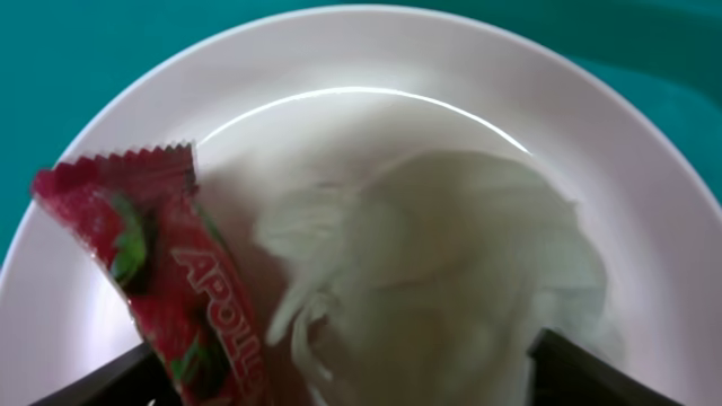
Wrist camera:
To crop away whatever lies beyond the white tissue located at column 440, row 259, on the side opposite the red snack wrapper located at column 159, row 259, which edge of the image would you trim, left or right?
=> right
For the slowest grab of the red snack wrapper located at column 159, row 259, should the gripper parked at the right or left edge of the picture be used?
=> right
